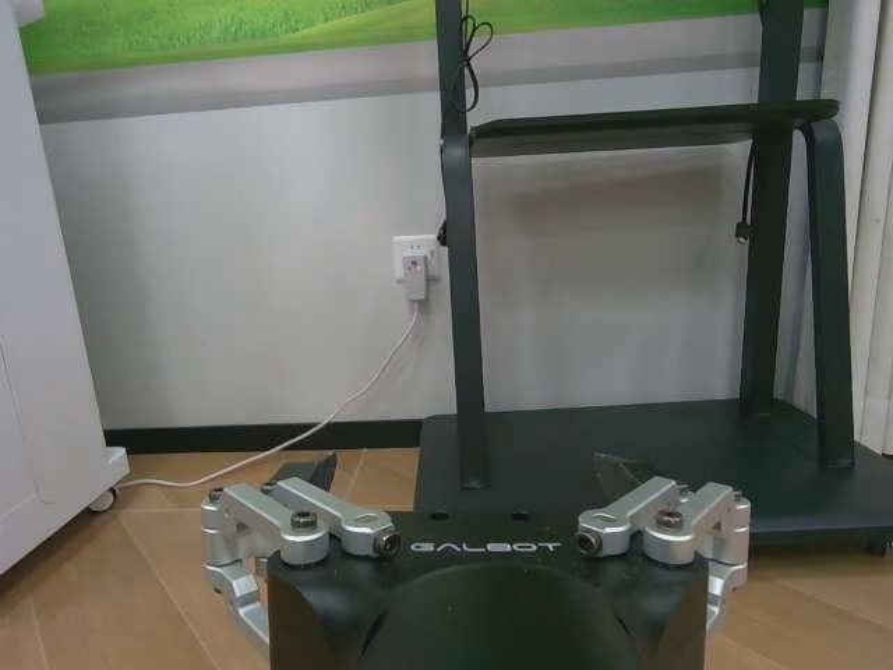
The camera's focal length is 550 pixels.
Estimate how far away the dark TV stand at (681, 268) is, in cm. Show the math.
Physical size ≈ 55.8 cm
Edge pixels: (449, 264), (845, 272)
Apparent size = sqrt((845 - 449)^2 + (272 - 264)^2) = 396 px
Distance from the camera = focal length * physical size / apparent size = 550 * 55.8 / 396 = 77.5 cm
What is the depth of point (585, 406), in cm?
107.5
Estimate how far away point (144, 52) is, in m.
1.006
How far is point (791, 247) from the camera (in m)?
0.986
